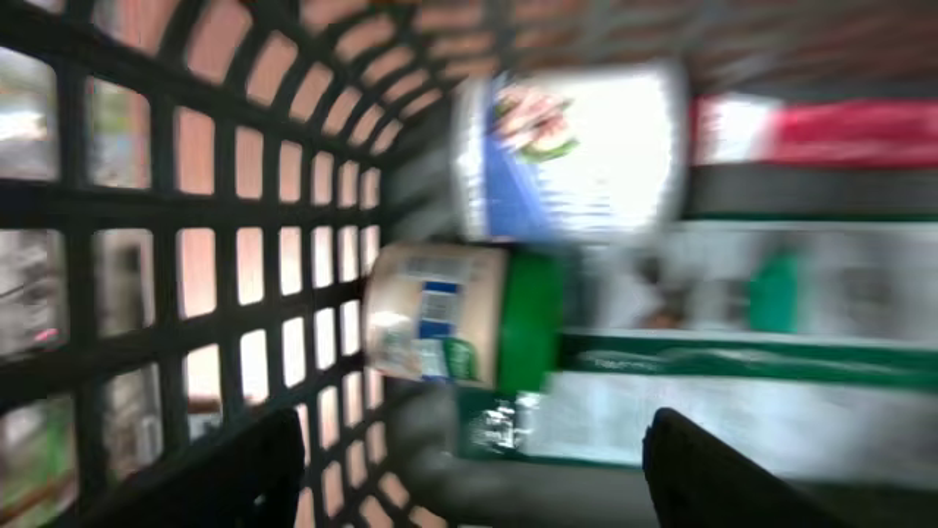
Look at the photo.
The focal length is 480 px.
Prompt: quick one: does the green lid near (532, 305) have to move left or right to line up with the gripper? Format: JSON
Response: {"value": "left"}

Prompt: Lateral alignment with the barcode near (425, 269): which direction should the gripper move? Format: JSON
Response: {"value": "left"}

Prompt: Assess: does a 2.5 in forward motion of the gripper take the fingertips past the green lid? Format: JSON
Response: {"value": false}

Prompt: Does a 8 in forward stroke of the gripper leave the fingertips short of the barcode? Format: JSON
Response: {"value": false}

